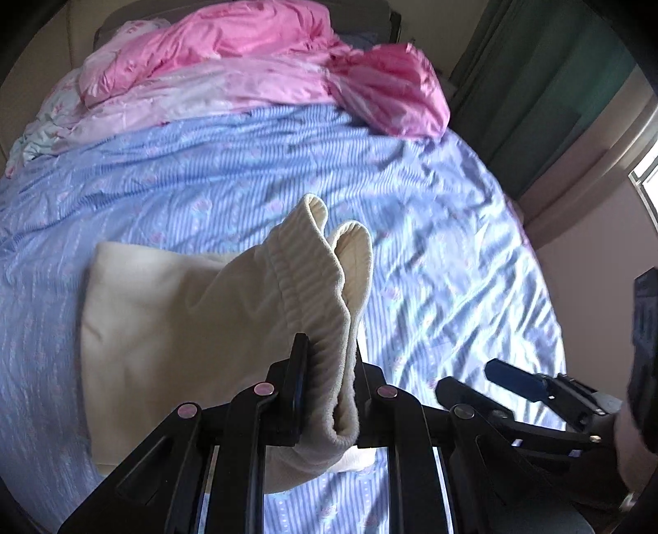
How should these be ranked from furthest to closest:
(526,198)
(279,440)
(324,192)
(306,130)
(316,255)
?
(526,198) → (306,130) → (324,192) → (316,255) → (279,440)

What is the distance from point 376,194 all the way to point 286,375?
1.152 ft

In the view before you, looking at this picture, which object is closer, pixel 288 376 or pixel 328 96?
pixel 288 376

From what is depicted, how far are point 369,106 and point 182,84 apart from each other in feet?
1.281

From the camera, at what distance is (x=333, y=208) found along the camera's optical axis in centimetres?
34.4

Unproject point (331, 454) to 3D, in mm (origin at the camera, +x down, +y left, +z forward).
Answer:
(60, -2, 71)

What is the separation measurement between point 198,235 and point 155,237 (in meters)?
0.060

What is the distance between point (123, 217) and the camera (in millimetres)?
261

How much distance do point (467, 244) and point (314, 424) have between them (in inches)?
15.66

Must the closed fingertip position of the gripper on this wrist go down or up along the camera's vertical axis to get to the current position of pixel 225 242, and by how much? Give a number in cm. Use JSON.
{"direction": "up", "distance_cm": 8.0}

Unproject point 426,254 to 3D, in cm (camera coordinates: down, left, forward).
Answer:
(-3.5, -14.6, 34.5)

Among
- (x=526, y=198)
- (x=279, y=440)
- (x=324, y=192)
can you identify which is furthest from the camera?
(x=526, y=198)

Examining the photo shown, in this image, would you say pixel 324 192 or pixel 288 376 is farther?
pixel 324 192

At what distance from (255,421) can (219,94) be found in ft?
1.673

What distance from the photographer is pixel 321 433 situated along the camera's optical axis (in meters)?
0.068

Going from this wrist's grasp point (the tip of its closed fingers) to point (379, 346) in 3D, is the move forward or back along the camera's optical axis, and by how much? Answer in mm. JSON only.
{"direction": "forward", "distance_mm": 151}

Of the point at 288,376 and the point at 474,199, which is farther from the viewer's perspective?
the point at 474,199

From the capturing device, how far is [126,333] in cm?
17.7

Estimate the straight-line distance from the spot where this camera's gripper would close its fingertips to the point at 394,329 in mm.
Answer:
184

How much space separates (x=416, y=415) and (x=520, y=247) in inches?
20.73

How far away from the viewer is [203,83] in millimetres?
338

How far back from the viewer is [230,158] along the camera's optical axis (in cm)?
31.9

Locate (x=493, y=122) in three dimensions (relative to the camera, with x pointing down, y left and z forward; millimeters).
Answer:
(-976, -1046, 1081)

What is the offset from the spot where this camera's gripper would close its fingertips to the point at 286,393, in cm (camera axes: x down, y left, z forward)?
(0.2, 1.2, -5.7)

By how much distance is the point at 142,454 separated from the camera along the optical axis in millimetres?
41

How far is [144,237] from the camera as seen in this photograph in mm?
261

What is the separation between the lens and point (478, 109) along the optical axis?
114.5cm
